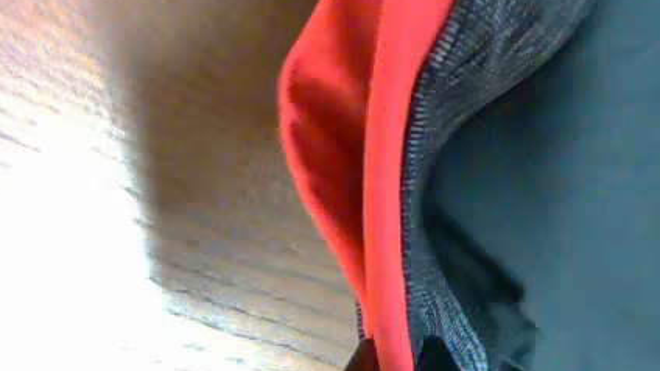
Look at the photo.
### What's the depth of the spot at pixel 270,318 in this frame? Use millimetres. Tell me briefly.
The camera is separated from the spot at pixel 270,318 by 148 millimetres.

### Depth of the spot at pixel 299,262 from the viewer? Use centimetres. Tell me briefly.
The camera sees the spot at pixel 299,262 at a depth of 14.7 centimetres.

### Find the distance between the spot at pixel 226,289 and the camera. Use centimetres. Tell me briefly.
The estimated depth of the spot at pixel 226,289 from the camera is 14.4 centimetres.

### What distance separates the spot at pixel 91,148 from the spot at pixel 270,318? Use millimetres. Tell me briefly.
distance from the spot at pixel 91,148 to the spot at pixel 270,318 is roughly 65 millimetres

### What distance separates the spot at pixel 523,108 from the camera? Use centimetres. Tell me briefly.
The spot at pixel 523,108 appears at a camera distance of 15.1 centimetres.

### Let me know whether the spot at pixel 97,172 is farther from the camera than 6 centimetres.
Yes.

